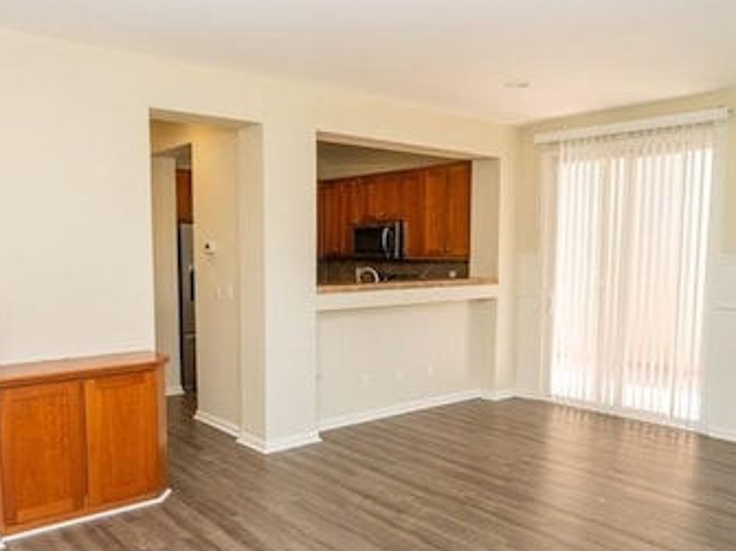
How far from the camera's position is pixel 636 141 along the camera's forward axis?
5.69 m

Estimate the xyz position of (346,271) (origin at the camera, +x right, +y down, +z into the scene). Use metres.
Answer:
(-0.29, -0.04, 8.30)

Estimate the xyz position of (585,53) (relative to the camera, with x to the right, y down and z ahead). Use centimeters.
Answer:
(124, -127, 409)

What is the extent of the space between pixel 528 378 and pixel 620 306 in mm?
1213

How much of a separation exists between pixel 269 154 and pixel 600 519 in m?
3.06

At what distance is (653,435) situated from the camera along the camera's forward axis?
5292 mm

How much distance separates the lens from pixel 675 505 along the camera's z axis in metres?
3.88

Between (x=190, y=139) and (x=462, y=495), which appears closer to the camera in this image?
(x=462, y=495)

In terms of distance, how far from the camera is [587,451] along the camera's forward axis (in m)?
4.88

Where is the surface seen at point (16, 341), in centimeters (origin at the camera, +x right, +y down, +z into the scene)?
(-193, 36, 358)

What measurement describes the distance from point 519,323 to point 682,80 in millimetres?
2631

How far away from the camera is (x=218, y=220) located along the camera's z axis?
5.17m

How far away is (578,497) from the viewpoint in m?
3.99

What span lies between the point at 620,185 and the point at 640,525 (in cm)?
307

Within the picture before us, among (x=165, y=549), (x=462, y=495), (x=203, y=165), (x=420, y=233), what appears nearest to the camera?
(x=165, y=549)

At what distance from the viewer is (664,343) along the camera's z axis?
18.3 ft

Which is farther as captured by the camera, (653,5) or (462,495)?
(462,495)

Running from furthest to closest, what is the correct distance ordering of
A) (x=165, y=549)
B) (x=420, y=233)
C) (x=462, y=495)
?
(x=420, y=233)
(x=462, y=495)
(x=165, y=549)

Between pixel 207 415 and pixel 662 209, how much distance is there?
3.99m

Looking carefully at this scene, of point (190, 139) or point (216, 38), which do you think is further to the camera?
point (190, 139)

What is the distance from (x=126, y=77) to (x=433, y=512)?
304 cm

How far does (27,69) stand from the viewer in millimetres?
3568

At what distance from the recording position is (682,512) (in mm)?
3793
